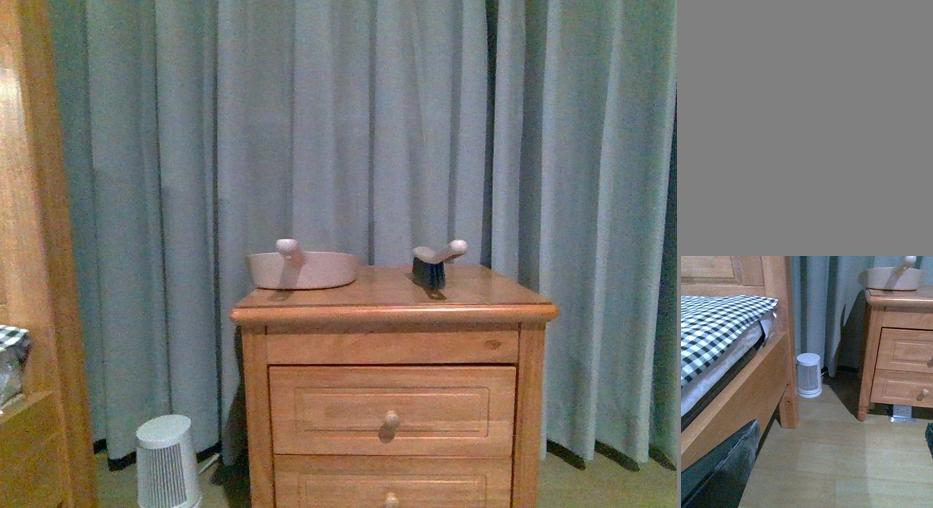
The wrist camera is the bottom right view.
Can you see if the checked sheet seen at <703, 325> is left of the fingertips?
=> Yes.
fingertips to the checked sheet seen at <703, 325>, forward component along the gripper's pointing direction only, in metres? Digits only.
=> 0.240
